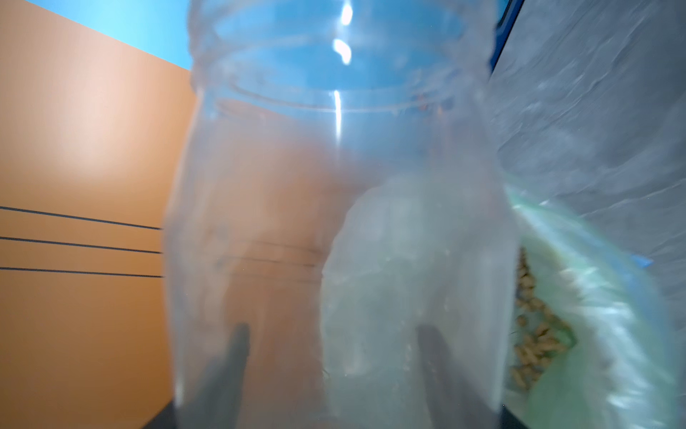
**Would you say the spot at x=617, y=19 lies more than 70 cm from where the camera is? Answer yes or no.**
no

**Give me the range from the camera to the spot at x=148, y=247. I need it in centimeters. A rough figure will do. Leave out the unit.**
34

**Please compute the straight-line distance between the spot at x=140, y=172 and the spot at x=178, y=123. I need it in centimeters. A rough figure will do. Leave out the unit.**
8

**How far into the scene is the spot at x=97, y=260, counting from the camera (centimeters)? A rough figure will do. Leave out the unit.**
32

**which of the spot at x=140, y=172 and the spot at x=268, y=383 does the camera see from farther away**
spot at x=140, y=172

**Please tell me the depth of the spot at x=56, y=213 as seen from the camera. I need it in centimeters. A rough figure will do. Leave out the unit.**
29

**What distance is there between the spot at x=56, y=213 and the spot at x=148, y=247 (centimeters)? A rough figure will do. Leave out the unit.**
10

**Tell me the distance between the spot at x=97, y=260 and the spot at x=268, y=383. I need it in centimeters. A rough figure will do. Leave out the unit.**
29

